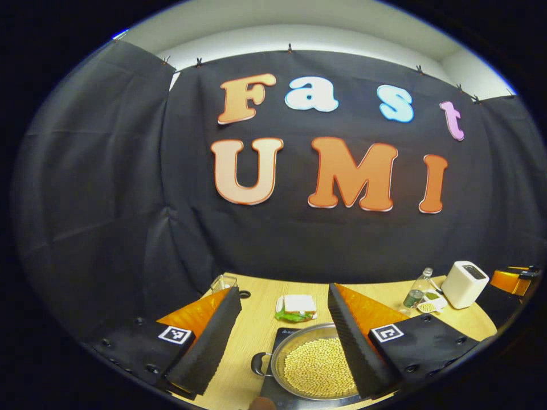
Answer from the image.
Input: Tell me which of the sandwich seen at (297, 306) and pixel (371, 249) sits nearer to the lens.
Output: The sandwich seen at (297, 306)
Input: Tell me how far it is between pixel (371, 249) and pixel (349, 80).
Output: Approx. 875 millimeters
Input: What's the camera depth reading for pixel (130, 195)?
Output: Approx. 609 millimeters
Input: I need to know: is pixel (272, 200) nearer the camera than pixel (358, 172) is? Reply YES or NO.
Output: NO
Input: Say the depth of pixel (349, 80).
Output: Approx. 576 millimeters
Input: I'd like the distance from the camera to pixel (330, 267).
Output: Approx. 775 millimeters
